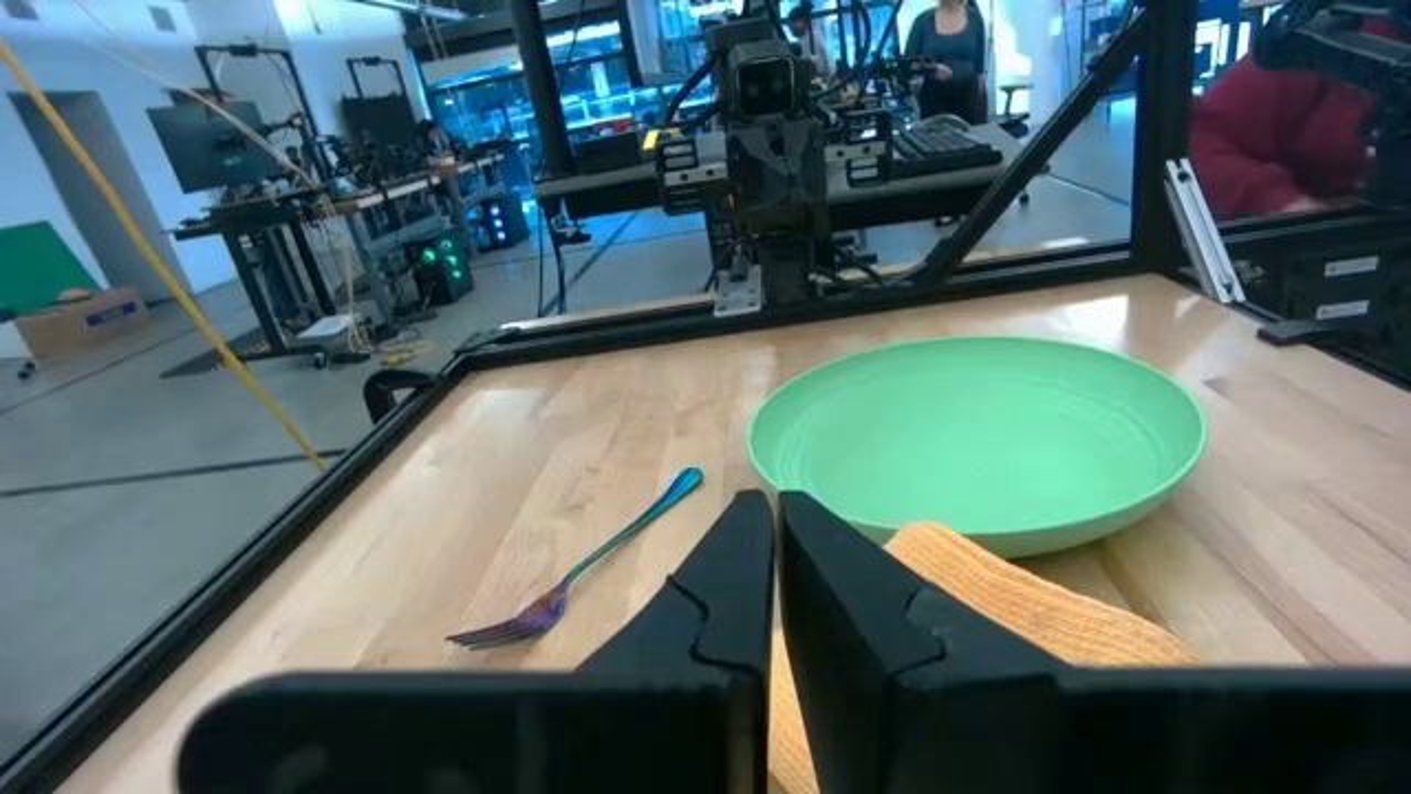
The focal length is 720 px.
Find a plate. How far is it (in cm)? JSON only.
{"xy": [1021, 440], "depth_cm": 43.9}
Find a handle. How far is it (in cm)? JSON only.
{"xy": [688, 477], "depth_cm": 48.5}
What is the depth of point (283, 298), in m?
4.140
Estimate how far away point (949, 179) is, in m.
1.052
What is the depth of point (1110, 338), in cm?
58.0
